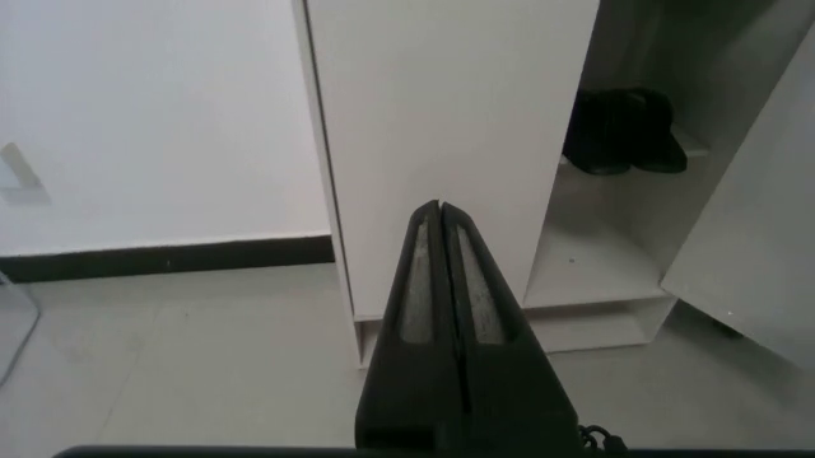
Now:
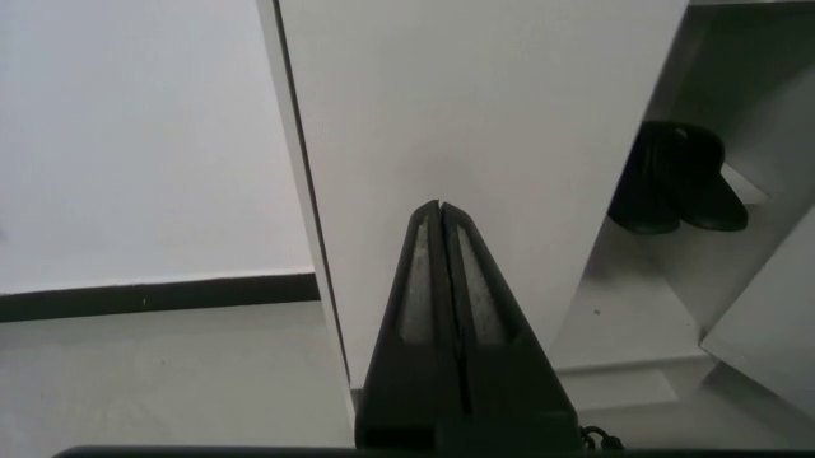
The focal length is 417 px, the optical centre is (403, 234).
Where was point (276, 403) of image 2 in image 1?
[291, 346]
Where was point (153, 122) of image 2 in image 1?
[185, 94]
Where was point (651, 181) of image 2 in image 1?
[610, 137]
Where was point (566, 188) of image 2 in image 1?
[531, 130]
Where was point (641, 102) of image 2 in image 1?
[584, 57]
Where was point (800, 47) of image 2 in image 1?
[727, 24]
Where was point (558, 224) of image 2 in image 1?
[527, 162]
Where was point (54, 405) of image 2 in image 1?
[94, 348]
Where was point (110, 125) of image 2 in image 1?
[148, 97]
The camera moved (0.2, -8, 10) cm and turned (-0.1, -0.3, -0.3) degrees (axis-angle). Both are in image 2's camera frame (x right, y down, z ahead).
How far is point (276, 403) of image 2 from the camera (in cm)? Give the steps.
In image 1: (291, 346)
Lens distortion: small
Corrected for the turn = (291, 346) rotated by (0.1, 0.3, 0.3) degrees = (293, 344)
Parallax in y = 344 - 403 = -59 px
Pixels from centre = 344 - 234 = 110 px
Depth = (focal length · move down - pixels from centre · move ahead) / parallax = (417 · (-8) - 110 · 10) / (-59) = (-3336 - 1100) / (-59) = -4436 / (-59) = 75.2 cm
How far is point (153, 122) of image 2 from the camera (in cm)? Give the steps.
In image 1: (185, 94)
Lens distortion: small
Corrected for the turn = (185, 94) rotated by (0.1, 0.3, 0.3) degrees = (188, 92)
Parallax in x = 188 - 153 = 35 px
Pixels from centre = 188 - 403 = -215 px
Depth = (focal length · move right - pixels from centre · move ahead) / parallax = (417 · 0.2 - (-215) · 10) / 35 = (83.4 - (-2150)) / 35 = 2233.4 / 35 = 63.8 cm
